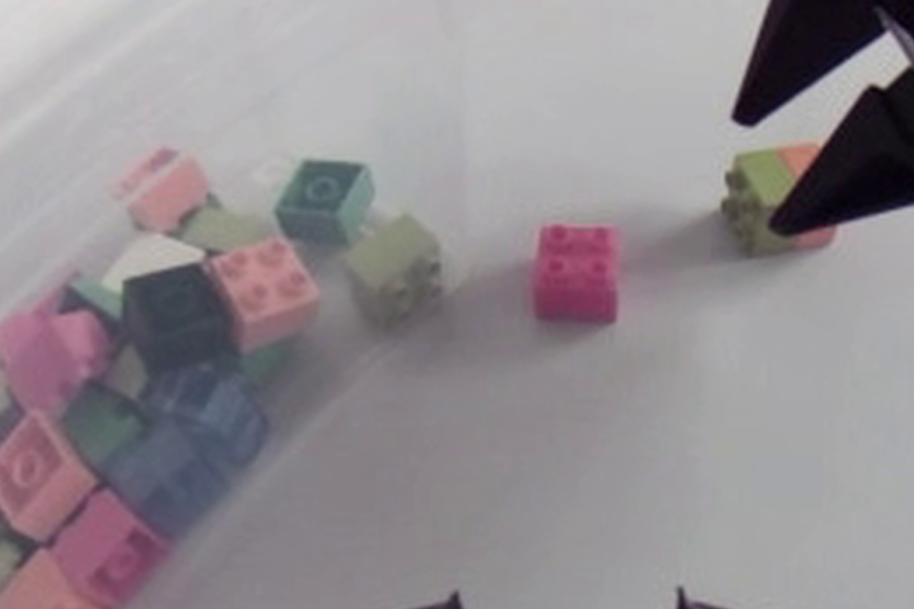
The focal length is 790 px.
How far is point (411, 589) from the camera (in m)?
0.253
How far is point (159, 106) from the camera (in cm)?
12.9
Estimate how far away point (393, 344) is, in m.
0.299
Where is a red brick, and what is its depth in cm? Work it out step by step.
Location: (579, 267)
Opposite edges: (574, 225), (574, 323)
Size in pixels = 323 − 225 = 98 px
Real size ≈ 3.8 cm
Distance from the camera = focal length × real size ÷ size in pixels = 790 × 3.8 ÷ 98 = 30.6 cm
